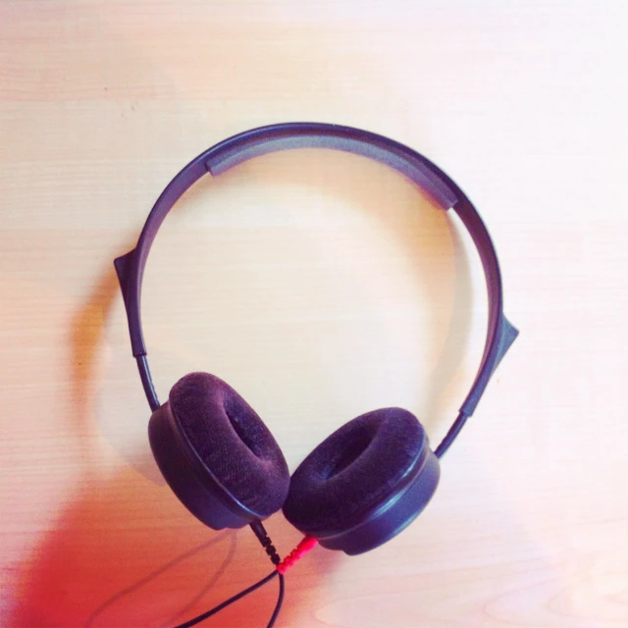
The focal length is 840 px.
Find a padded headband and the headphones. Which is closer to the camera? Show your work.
Padded headband: at (343, 143), depth ≈ 41.6 cm
Headphones: at (240, 441), depth ≈ 34.7 cm
Compare the depths: 34.7 < 41.6
Closer to the camera: headphones
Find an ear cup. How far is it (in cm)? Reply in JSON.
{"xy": [364, 481], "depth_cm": 34.9}
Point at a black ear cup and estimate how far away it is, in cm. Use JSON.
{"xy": [217, 453], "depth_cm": 33.4}
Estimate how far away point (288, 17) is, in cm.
43.9
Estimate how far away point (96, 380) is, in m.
0.412
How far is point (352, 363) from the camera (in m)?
0.421
